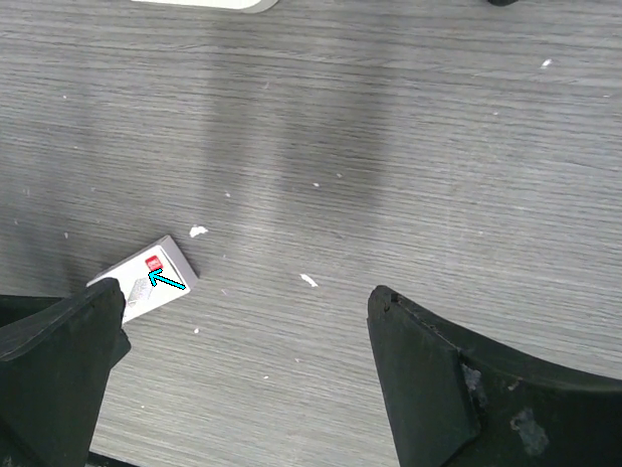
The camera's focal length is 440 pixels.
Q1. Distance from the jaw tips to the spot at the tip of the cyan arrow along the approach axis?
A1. Around 5.2 centimetres

